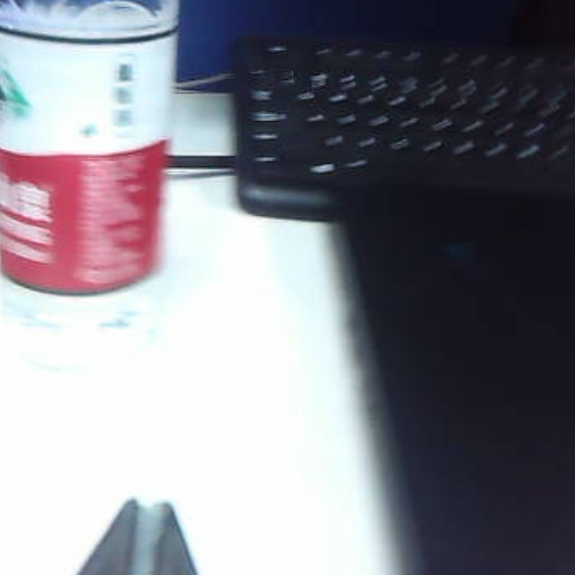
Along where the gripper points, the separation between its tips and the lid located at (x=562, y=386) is 5.7 in.
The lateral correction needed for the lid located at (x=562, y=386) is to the right.
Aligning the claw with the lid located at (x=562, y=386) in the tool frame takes 5.1 in to the right and 4.4 in down.
